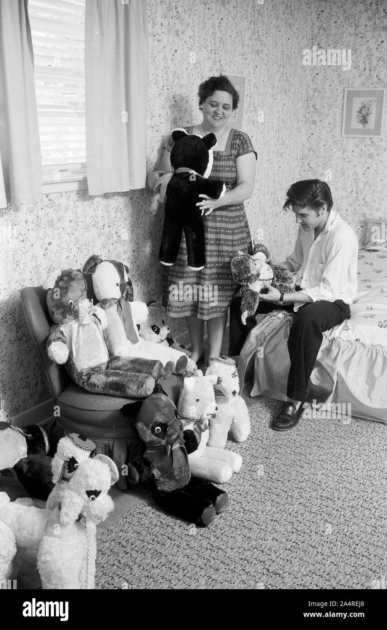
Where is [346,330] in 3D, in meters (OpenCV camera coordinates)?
(0.74, 0.07, 2.64)

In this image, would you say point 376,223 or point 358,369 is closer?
point 358,369

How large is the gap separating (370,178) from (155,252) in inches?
89.8

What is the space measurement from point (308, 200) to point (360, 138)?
7.07 feet

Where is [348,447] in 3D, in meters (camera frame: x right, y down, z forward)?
(0.68, 0.58, 2.41)

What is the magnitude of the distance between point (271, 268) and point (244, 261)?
165 mm

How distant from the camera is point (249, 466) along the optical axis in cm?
227

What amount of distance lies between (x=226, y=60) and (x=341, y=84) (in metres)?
1.44

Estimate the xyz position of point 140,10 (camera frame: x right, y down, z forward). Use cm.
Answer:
(-24, -135, 245)

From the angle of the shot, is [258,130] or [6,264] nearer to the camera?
[6,264]

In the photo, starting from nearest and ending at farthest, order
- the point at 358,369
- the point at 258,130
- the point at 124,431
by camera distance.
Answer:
1. the point at 124,431
2. the point at 358,369
3. the point at 258,130

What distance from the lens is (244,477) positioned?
220 centimetres

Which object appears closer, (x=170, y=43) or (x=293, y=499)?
(x=293, y=499)

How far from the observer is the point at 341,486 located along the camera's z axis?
2.14 metres

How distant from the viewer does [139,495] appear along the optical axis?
2084 mm

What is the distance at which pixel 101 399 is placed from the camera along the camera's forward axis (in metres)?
2.09

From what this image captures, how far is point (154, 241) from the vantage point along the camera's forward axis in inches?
119

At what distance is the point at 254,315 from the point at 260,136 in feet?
5.43

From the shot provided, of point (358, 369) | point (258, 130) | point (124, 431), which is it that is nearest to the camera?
point (124, 431)

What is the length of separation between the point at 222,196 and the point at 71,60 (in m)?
0.89

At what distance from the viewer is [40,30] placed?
2182 mm

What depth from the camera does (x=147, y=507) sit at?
6.60 ft

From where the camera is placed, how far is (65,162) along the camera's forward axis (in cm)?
244
